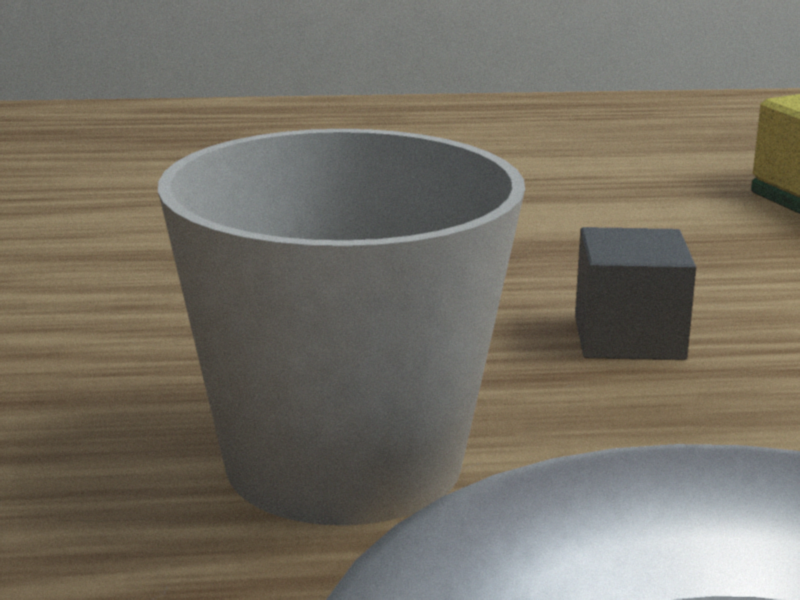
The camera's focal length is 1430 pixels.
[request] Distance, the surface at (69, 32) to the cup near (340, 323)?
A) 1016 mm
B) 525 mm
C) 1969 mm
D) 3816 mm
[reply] B
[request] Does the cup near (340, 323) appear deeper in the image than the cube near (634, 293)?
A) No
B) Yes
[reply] A
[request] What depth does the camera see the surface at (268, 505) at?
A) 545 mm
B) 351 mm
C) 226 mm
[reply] B
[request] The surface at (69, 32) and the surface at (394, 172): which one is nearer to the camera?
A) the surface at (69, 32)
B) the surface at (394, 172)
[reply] B
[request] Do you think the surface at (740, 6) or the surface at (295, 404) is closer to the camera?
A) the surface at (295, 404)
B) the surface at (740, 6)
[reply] A
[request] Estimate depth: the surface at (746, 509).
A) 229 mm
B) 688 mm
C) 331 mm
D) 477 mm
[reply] C
